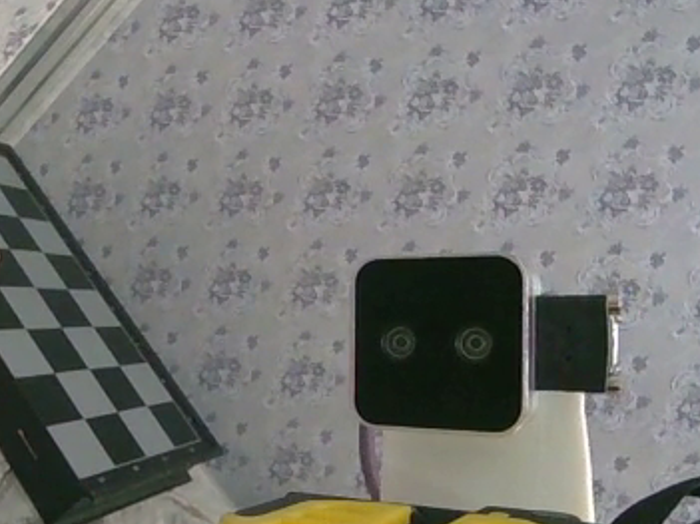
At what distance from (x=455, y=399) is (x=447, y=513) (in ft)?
0.10

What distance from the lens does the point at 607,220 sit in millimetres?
676

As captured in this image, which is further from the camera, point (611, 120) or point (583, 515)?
point (611, 120)

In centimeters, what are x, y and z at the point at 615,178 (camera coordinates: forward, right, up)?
(67.5, 21.8, 6.8)

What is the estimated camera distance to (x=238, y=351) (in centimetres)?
76.0

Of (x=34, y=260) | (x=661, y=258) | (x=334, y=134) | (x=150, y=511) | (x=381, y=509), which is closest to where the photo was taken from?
(x=381, y=509)

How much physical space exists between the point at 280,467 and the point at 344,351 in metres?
0.13

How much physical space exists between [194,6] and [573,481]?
27.38 inches

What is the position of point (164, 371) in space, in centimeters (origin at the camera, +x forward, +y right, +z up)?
(65.0, -15.8, -9.3)

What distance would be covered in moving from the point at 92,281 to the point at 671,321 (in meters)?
0.49

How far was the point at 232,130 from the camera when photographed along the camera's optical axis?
76.3 centimetres

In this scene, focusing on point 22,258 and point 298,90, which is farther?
point 298,90

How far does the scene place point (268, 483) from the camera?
2.459 feet

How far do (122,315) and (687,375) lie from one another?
18.65 inches

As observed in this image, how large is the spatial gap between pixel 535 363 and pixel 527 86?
1.805ft

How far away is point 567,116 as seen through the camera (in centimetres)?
68.6

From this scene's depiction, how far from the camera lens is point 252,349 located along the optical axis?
2.481 ft

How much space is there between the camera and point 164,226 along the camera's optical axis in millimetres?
781

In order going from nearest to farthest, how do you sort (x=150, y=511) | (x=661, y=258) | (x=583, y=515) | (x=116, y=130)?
1. (x=583, y=515)
2. (x=150, y=511)
3. (x=661, y=258)
4. (x=116, y=130)

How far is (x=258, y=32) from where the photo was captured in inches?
29.82

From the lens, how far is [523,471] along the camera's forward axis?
183 mm

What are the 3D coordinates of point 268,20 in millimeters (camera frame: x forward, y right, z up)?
(755, -79, 228)
